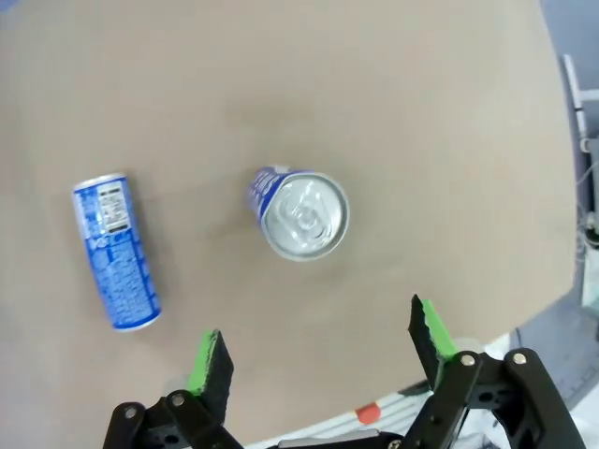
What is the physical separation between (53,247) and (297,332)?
271 millimetres

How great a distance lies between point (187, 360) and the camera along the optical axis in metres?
0.331

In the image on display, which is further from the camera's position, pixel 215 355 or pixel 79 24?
pixel 79 24

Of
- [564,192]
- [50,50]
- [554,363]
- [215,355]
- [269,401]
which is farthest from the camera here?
[554,363]

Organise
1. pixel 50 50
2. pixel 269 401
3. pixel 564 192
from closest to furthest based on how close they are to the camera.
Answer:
1. pixel 50 50
2. pixel 269 401
3. pixel 564 192

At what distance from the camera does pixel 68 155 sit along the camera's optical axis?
264mm

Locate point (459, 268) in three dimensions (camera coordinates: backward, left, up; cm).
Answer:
(-38.6, -19.5, -4.8)

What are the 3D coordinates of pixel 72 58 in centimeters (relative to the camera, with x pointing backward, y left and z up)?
(-24.4, 22.0, 16.5)

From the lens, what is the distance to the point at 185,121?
0.936ft

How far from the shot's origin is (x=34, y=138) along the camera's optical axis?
0.821 feet

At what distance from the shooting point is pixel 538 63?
0.361m

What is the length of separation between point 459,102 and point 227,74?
25.6cm

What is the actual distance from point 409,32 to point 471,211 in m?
0.221

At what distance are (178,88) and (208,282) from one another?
18.7 centimetres

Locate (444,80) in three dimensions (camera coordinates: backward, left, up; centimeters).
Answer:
(-33.3, -16.1, 16.8)

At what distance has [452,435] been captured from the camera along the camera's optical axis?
6.7cm

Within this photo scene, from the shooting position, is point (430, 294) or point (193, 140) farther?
point (430, 294)

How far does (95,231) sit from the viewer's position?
0.787ft

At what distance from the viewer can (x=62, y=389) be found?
0.302 metres

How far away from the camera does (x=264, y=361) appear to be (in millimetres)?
350

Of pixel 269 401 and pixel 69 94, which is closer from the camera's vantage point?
pixel 69 94

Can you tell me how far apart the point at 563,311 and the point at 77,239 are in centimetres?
268.3

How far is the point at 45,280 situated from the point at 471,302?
507 mm
